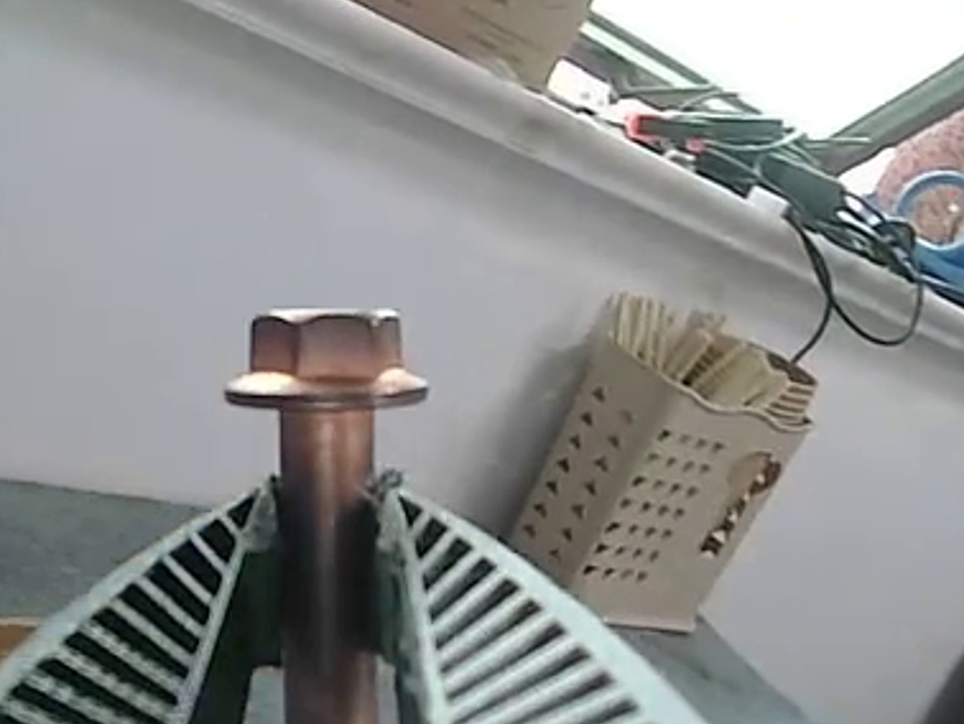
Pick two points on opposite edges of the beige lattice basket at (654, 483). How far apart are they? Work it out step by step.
Actual size: about 12.6 cm
Opposite edges: (551, 451), (743, 535)
Size in the image = sqrt((743 - 551)^2 + (535 - 451)^2) = 210 px
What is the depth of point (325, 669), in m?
0.13
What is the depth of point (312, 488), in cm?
12.7
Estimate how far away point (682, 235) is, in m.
0.67
